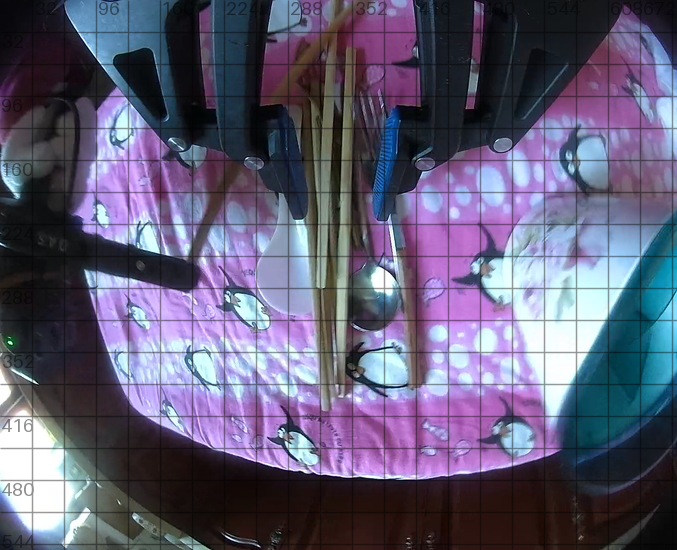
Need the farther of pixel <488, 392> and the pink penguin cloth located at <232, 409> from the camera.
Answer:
The pink penguin cloth located at <232, 409>.
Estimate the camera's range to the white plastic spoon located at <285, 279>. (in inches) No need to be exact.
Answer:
7in.
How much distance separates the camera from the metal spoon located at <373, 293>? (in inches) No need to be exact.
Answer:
7in.
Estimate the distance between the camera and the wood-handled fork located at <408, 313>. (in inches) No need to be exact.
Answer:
7in.
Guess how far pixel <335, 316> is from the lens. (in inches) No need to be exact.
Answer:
7in.
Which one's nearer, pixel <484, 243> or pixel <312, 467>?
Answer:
Pixel <484, 243>.
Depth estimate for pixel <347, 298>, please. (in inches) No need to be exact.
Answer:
7in.
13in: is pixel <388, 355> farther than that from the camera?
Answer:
No.
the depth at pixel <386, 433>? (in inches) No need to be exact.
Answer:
7in.
